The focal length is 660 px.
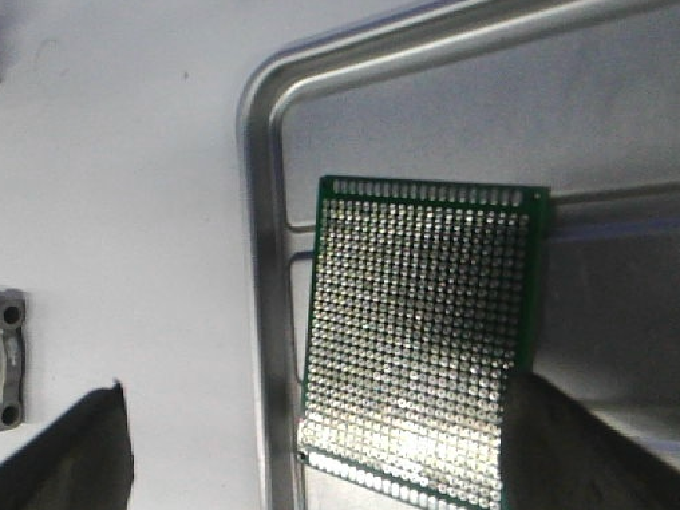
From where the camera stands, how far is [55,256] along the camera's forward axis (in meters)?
0.254

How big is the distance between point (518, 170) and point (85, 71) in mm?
169

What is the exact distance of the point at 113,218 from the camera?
0.234 meters

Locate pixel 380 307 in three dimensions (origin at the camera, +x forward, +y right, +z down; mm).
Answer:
(171, 10, 13)

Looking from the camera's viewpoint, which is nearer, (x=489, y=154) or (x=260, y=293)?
(x=489, y=154)

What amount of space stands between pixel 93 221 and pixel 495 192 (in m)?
0.154

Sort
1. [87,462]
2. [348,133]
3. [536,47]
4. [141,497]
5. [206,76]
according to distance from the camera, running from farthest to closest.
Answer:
[141,497] > [206,76] > [348,133] > [536,47] > [87,462]

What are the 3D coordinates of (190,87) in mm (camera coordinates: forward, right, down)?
(212, -48, -54)

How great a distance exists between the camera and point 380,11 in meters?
0.172

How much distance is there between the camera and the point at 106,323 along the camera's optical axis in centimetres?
23.7

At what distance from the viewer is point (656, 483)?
81 millimetres

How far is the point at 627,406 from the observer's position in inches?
5.56

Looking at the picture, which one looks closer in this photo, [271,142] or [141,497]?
[271,142]

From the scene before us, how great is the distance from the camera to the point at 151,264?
0.223 metres

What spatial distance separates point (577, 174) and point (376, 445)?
83 millimetres

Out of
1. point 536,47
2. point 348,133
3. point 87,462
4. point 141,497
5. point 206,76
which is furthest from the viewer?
point 141,497

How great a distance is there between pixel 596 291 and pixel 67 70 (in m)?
0.204

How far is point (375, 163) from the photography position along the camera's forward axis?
17.2 cm

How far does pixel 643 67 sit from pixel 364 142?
0.216 feet

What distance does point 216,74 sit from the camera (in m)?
0.205

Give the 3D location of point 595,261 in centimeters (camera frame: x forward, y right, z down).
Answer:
(14.4, 5.4, 0.1)

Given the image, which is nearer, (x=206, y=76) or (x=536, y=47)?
(x=536, y=47)

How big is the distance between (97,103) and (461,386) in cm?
16.5
